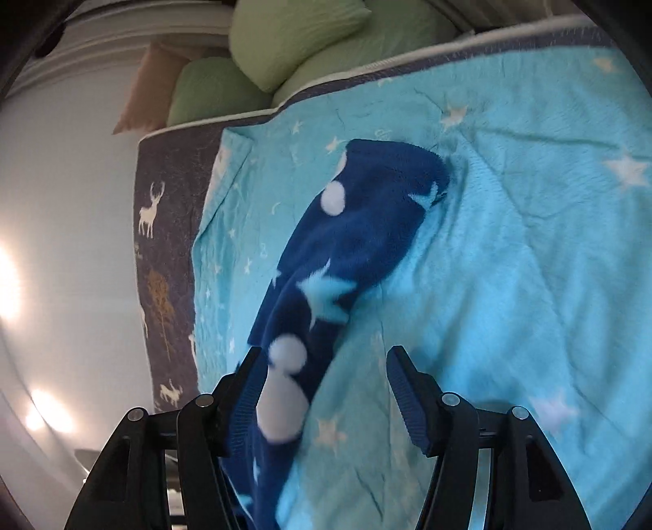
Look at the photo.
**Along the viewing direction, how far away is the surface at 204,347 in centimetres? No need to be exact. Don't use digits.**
Sixty-eight centimetres.

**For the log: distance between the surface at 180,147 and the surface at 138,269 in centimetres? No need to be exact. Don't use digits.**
Fifty-six centimetres.

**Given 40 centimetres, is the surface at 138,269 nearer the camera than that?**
Nope.

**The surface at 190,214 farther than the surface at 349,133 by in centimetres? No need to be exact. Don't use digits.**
Forty-eight centimetres.

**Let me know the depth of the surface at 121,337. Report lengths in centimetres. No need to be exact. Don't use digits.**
One hundred one centimetres.

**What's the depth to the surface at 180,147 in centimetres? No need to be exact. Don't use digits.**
Sixty centimetres.

